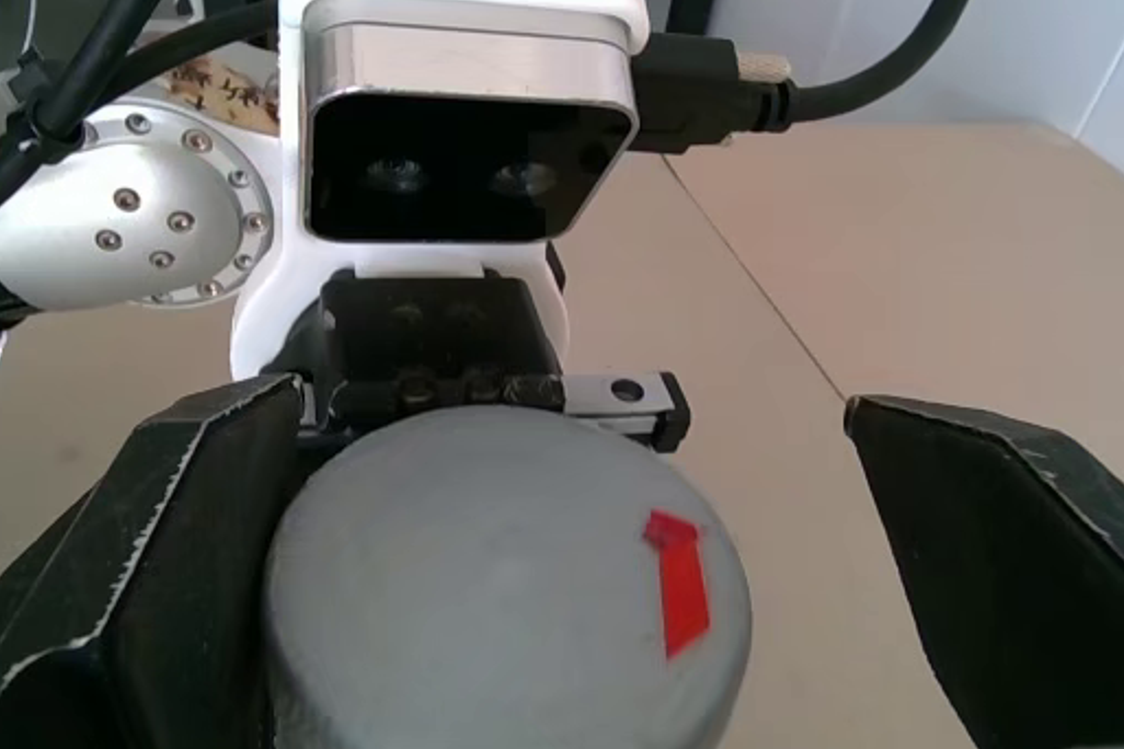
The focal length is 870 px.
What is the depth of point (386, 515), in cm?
8.7
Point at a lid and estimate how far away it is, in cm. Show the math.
Pixel: (505, 618)
Edges: (271, 561), (747, 660)
Size in pixels = sqrt((747 - 271)**2 + (660 - 561)**2) = 486 px
Real size ~ 4.5 cm
Distance = focal length * real size / size in pixels = 870 * 4.5 / 486 = 8.1 cm
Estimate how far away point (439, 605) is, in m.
0.079
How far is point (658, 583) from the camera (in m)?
0.082
